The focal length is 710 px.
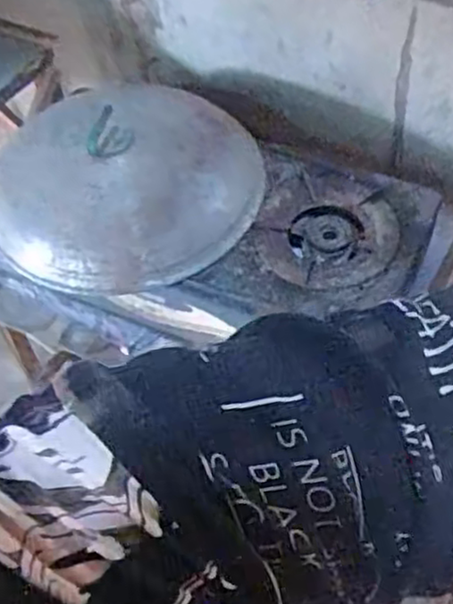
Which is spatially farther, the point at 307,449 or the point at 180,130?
the point at 180,130

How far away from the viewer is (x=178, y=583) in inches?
7.20

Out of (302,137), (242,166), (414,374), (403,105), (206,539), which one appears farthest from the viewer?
(302,137)

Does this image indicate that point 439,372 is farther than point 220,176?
No

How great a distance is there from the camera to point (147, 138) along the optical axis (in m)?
1.133

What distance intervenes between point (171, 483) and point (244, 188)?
3.106 ft

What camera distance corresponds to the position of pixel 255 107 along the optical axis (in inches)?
55.48

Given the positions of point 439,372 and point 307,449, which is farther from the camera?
point 439,372

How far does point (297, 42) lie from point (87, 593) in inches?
47.70

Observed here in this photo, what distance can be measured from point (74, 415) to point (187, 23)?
1235 millimetres

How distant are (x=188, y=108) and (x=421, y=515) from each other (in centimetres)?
111.7

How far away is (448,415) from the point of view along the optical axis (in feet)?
0.701

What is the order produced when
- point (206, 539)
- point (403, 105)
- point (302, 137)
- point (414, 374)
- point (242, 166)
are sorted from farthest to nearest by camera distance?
point (302, 137)
point (403, 105)
point (242, 166)
point (414, 374)
point (206, 539)

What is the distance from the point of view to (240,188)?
1107 mm

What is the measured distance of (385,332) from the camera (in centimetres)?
23.0

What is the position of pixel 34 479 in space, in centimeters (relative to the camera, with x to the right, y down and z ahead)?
(-5.2, 4.8, 19.2)

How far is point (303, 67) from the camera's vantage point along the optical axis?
1302mm

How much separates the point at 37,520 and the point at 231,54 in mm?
1270

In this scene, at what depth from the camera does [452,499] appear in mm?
212

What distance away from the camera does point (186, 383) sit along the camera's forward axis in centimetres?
20.9

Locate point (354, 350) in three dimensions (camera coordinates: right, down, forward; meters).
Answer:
(0.041, 0.016, 0.223)

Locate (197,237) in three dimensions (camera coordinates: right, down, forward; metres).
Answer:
(-0.045, -0.099, 1.103)
